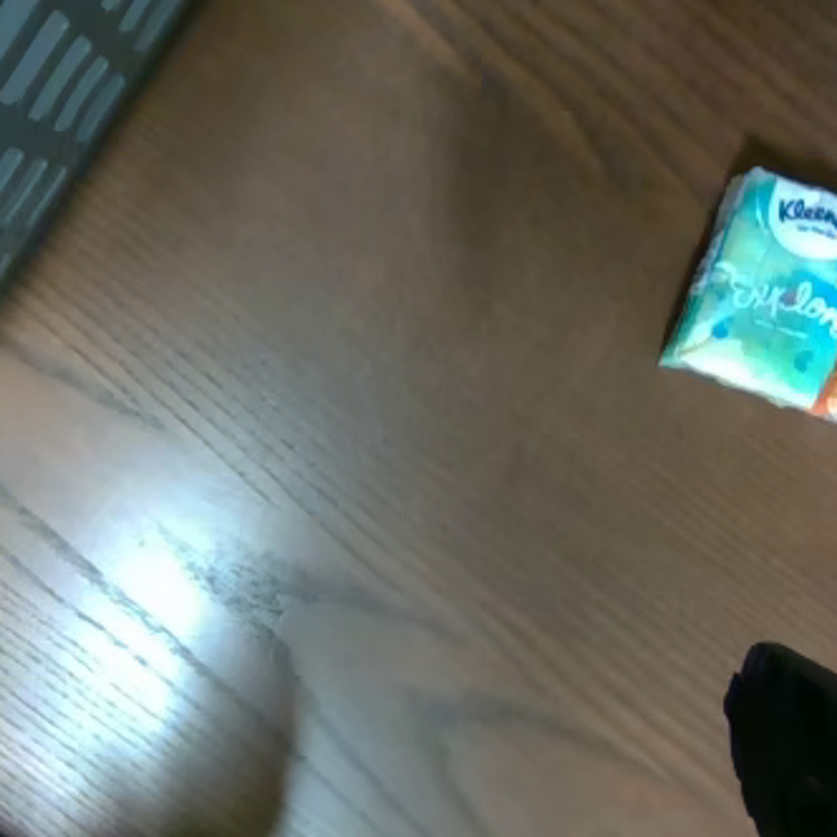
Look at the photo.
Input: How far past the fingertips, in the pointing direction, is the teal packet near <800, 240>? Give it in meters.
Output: 0.207 m
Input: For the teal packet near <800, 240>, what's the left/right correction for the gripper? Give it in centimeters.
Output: 16.4 cm to the right
